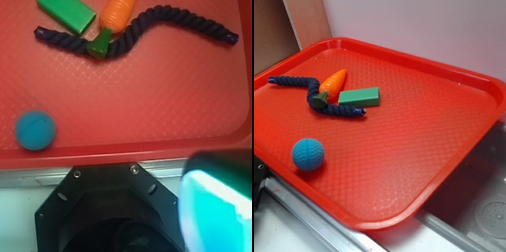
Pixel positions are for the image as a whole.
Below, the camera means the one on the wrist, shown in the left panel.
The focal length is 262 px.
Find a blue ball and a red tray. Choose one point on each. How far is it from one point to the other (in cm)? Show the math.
Blue ball: at (35, 130), depth ≈ 25.6 cm
Red tray: at (86, 154), depth ≈ 27.4 cm
Gap across the image ≈ 5.7 cm
Depth gap = 27.4 − 25.6 = 1.8 cm
Distance = √(gap across the image² + depth gap²) = √(5.7² + 1.8²) = 6.0 cm
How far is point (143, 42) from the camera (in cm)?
29.7
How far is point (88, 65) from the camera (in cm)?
29.3
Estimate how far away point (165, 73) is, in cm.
29.6
